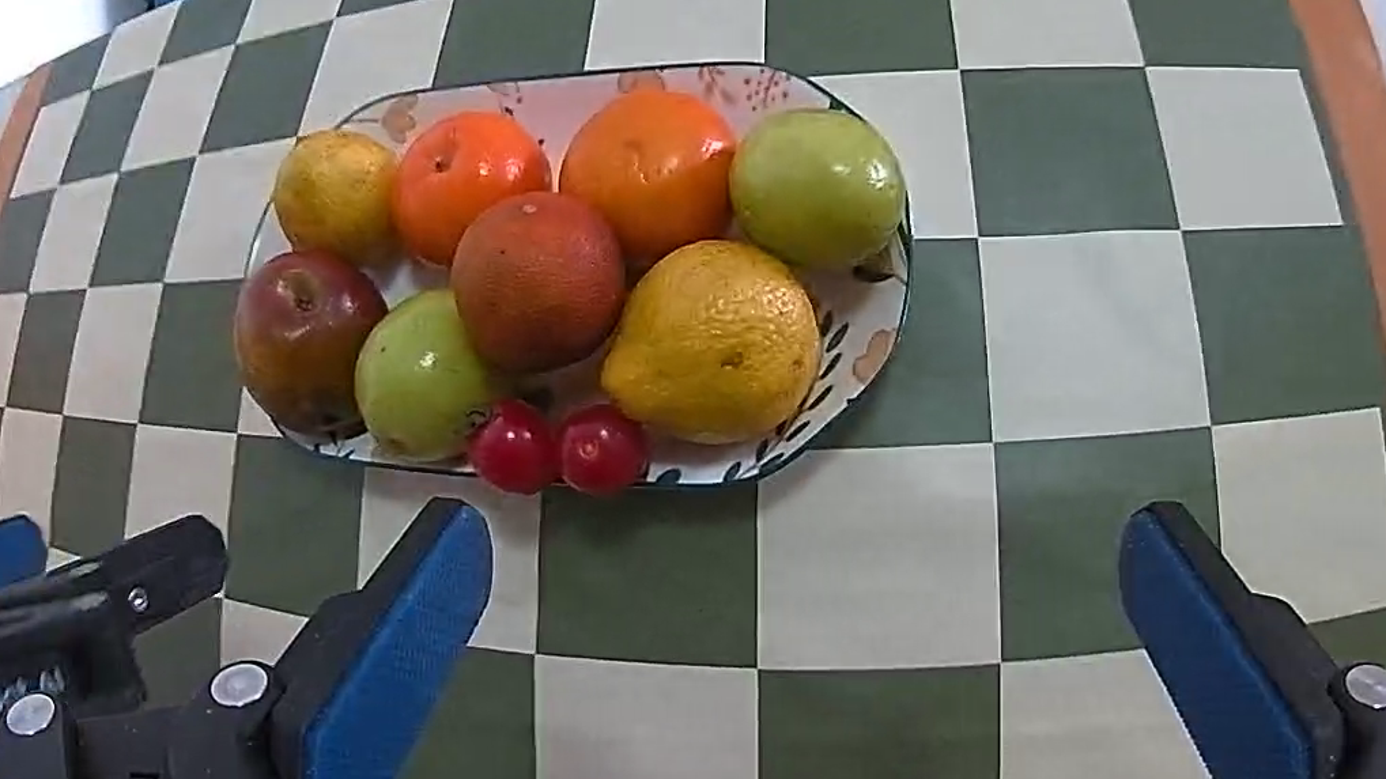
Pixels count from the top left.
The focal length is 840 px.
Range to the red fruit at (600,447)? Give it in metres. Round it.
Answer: 0.24 metres
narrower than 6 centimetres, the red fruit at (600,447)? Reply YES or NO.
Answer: YES
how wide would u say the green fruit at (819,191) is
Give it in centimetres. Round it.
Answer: 5 centimetres
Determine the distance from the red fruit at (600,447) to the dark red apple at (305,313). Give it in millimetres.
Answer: 119 millimetres
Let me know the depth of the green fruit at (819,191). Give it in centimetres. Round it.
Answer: 25 centimetres
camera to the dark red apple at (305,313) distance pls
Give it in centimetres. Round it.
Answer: 25 centimetres
